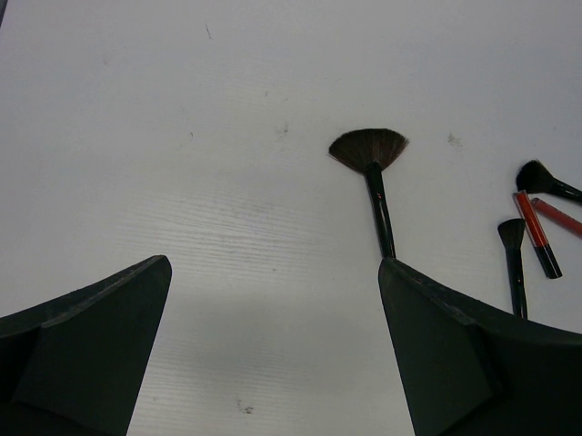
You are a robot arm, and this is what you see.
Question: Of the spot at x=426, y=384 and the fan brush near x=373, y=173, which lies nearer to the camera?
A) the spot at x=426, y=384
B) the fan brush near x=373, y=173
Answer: A

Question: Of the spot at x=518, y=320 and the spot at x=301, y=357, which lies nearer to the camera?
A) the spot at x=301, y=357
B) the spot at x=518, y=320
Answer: B

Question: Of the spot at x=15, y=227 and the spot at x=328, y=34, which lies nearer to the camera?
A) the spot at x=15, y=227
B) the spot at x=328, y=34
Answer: A

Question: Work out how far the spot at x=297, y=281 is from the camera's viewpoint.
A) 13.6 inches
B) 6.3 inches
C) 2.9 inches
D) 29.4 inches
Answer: A

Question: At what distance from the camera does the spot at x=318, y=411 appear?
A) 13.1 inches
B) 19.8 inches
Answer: A

